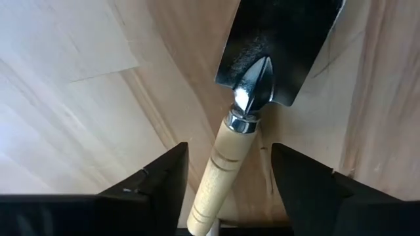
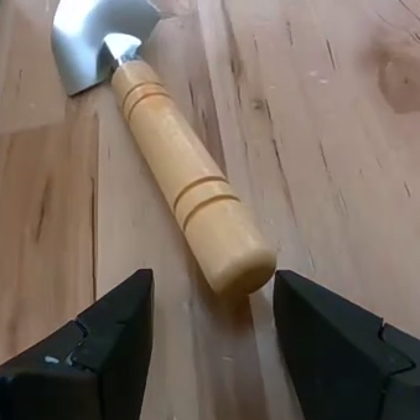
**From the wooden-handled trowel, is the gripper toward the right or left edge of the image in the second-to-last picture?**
left

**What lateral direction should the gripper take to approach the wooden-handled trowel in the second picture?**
left

